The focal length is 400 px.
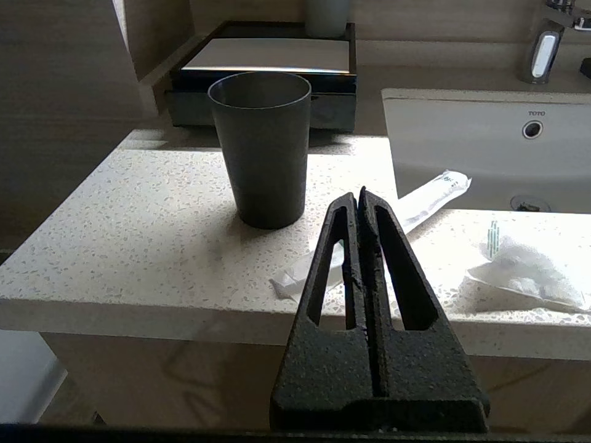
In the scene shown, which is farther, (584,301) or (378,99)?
(378,99)

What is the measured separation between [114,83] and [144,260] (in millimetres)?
347

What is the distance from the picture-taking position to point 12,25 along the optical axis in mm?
532

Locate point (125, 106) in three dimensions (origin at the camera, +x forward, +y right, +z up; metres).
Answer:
(0.582, -0.235, 0.160)

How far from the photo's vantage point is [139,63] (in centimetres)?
56.4

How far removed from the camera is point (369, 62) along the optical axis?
727mm

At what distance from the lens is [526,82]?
63.3 centimetres

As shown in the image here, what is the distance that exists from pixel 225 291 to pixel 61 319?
0.13 m

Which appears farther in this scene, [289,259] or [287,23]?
[287,23]

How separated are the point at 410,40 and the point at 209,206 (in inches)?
20.76

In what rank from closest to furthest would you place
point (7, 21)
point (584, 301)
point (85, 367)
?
point (584, 301), point (85, 367), point (7, 21)

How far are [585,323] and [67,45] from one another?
24.86 inches

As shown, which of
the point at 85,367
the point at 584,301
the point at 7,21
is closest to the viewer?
the point at 584,301

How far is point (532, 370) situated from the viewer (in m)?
0.29

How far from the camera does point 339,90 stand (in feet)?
1.60

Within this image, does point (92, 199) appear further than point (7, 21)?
No

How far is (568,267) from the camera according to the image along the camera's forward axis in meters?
0.27

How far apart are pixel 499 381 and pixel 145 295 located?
0.909 feet

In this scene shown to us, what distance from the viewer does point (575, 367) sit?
280 mm

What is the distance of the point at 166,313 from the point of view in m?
0.29

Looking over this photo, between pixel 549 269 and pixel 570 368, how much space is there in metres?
0.08

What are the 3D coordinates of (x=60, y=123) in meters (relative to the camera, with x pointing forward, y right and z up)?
(0.609, -0.339, 0.141)

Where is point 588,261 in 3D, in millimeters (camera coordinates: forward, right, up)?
(288, 222, -31)
